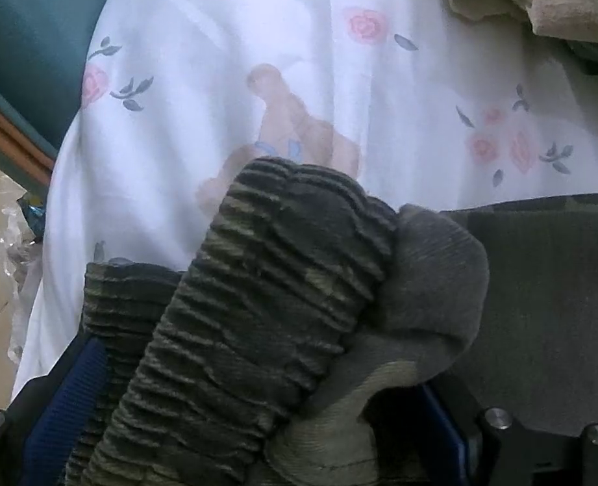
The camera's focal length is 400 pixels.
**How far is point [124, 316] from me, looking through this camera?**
0.102 m.

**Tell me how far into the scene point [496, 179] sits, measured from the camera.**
0.131 m.

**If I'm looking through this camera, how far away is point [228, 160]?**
0.126 m.

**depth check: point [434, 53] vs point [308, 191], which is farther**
Point [434, 53].

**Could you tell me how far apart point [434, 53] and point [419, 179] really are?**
0.055 m.

